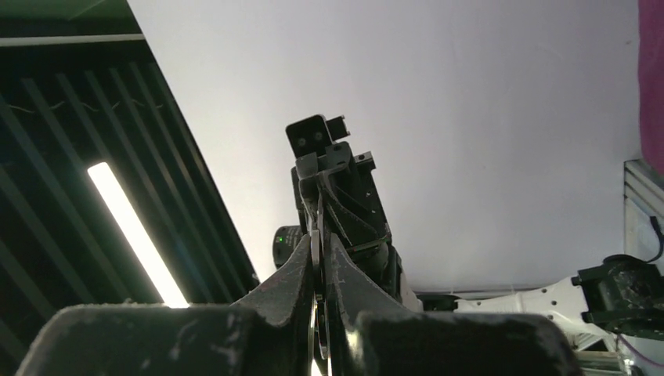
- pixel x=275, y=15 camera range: 70 centimetres
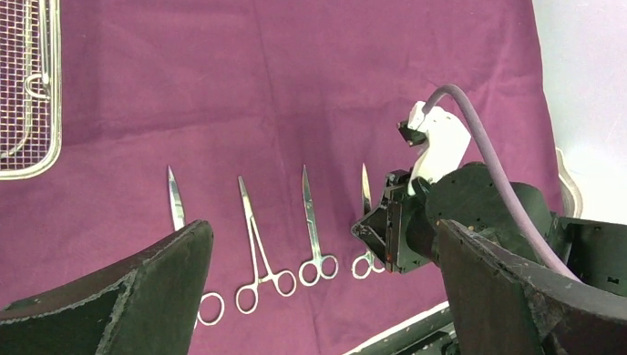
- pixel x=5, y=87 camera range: 32 centimetres
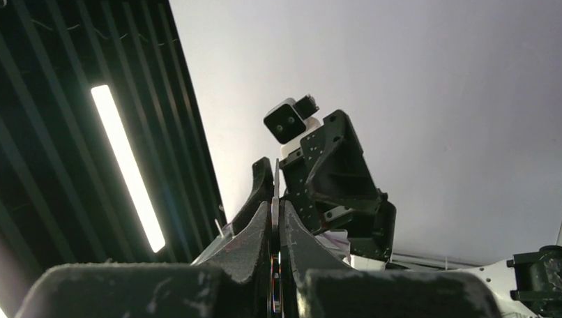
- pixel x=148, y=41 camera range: 215 centimetres
